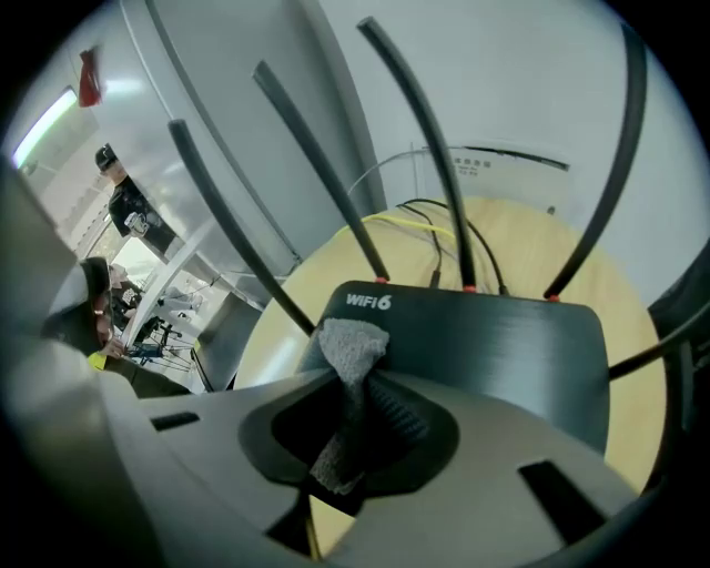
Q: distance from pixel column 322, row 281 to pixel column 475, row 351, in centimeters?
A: 20.5
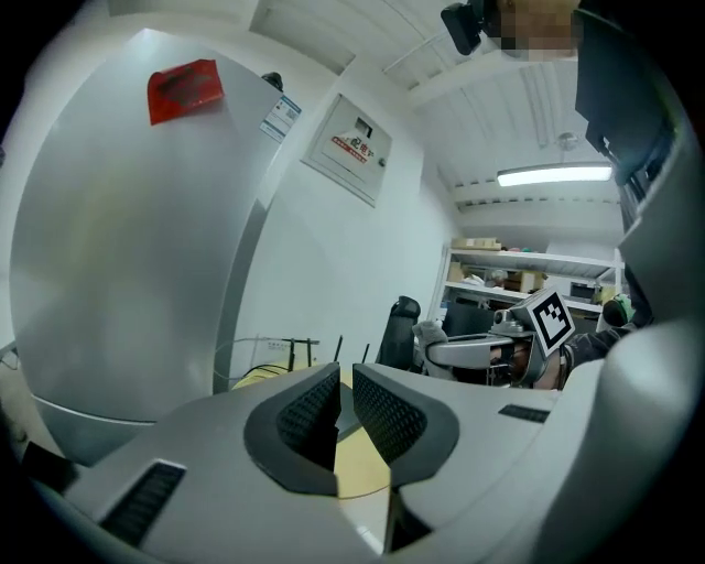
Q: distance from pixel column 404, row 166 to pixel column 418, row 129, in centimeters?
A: 56.2
